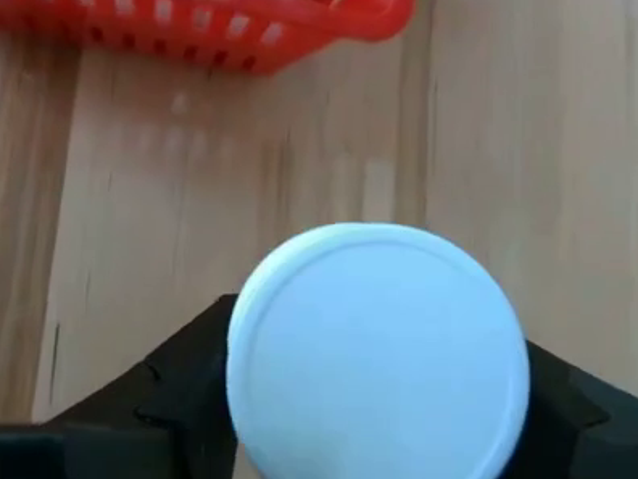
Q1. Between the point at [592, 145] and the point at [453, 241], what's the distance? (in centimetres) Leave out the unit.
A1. 6.4

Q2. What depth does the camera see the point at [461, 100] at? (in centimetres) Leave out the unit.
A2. 16.3

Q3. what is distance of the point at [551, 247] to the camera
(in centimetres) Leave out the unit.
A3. 16.8

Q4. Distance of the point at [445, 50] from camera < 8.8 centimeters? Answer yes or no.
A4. No.

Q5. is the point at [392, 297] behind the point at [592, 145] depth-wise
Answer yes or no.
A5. No.

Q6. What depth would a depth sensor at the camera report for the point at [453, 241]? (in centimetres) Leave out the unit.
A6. 15.7

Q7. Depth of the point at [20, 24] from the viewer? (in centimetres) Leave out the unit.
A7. 11.9

